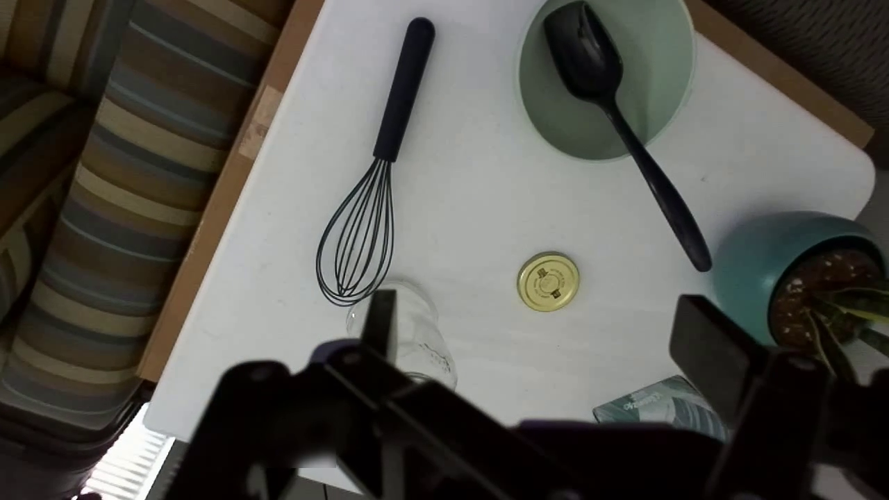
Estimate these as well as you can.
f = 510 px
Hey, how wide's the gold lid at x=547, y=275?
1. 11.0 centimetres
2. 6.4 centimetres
2. 6.4 centimetres
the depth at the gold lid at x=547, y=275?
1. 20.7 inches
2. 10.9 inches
1. 20.7 inches
